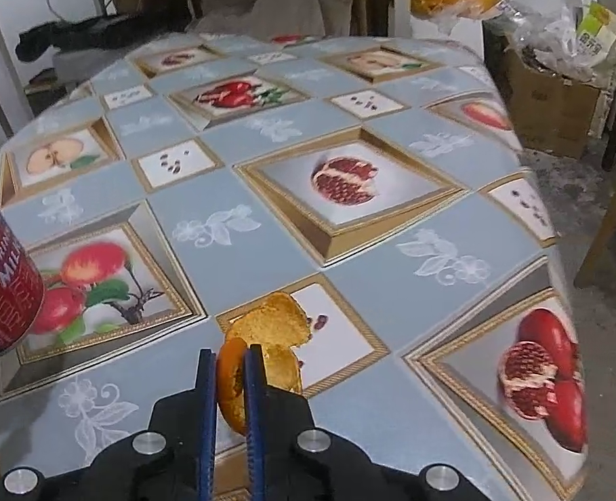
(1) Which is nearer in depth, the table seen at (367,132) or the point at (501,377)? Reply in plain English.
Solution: The point at (501,377) is in front.
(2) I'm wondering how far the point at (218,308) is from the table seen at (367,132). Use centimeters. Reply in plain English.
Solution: About 23 cm.
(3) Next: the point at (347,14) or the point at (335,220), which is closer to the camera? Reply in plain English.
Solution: The point at (335,220) is closest.
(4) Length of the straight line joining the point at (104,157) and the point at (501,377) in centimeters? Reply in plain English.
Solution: My estimate is 37 cm.
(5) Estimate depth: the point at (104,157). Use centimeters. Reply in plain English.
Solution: Around 36 cm.
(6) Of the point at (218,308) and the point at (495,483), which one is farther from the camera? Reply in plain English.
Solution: The point at (218,308).
